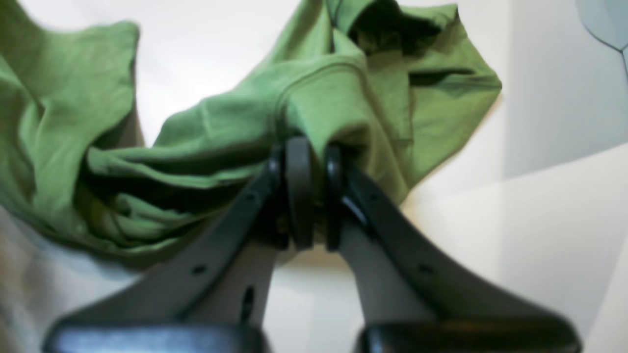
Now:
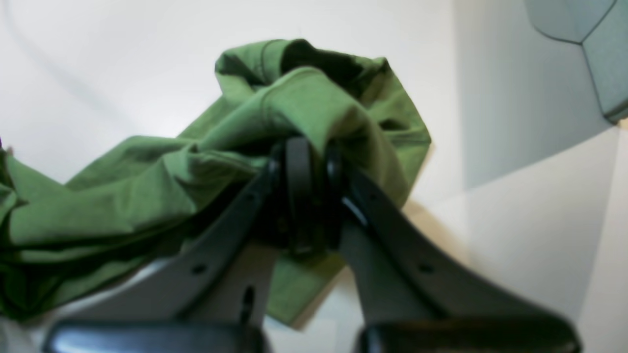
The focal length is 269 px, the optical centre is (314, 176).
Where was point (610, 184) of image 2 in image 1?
out of view
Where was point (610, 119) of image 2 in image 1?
out of view
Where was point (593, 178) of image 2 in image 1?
out of view
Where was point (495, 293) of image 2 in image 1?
on the gripper
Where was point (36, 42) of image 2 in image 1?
out of view
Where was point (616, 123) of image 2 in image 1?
out of view
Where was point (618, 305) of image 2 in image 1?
out of view
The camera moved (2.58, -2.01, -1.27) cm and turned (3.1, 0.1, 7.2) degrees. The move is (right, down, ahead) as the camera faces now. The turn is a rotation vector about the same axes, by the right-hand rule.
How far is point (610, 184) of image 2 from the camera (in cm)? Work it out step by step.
Same point in image 1: out of view, so can't triangulate
Depth by eye ≈ 24.9 cm
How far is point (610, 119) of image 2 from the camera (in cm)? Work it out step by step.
Same point in image 1: out of view, so can't triangulate
Depth by eye ≈ 27.1 cm
